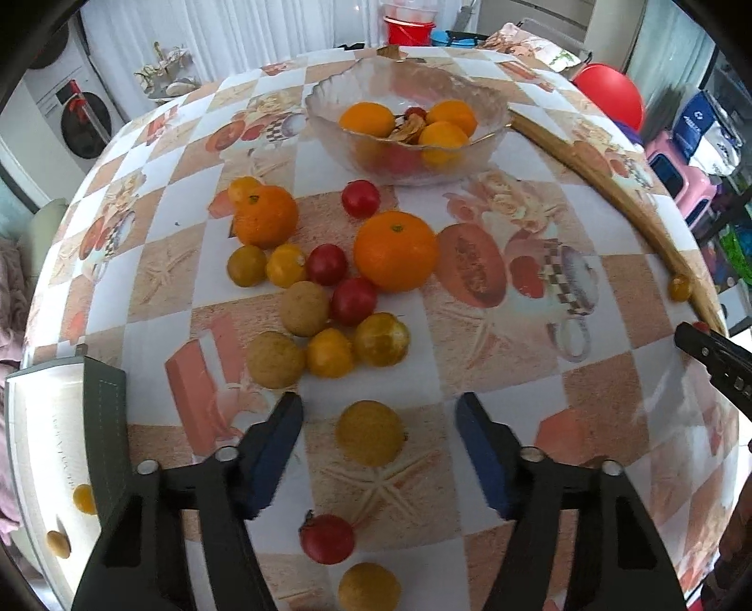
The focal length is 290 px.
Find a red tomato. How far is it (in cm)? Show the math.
Pixel: (327, 262)
Edge pixels: (305, 265), (347, 265)
Apparent span = 347 - 305 = 42 px
Physical span ≈ 2.0 cm
Depth = focal length * physical span / apparent span = 290 * 2.0 / 42 = 13.8 cm
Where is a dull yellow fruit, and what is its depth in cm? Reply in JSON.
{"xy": [369, 434], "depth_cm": 10.1}
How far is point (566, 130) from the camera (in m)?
0.20
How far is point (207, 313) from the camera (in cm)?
14.0
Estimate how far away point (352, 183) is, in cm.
14.6
